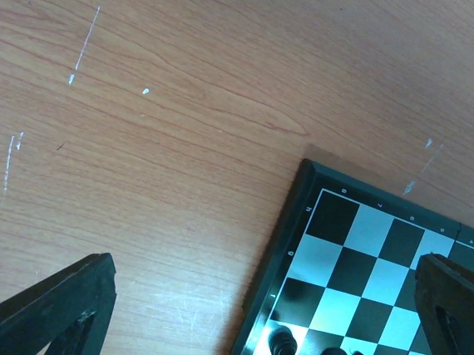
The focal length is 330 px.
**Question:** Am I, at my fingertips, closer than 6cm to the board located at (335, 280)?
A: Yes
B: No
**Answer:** B

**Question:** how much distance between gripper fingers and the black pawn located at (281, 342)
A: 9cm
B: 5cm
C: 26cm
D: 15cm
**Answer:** D

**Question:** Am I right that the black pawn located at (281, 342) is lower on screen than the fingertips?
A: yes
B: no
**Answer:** A

